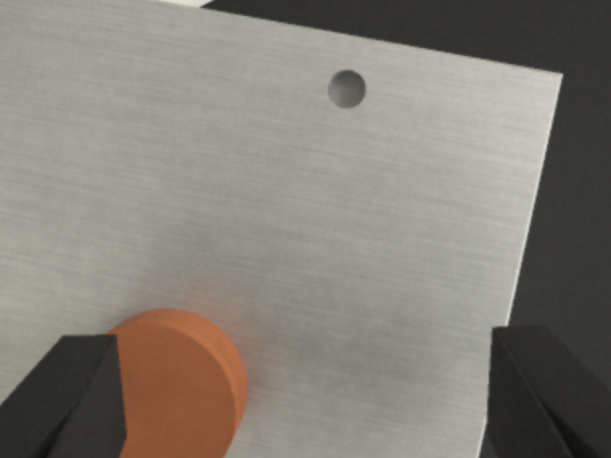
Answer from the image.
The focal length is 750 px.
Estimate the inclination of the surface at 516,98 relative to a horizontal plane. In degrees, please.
0

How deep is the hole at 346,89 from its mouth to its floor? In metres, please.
0.005

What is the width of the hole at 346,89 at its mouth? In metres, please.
0.006

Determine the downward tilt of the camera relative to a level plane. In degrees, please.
84

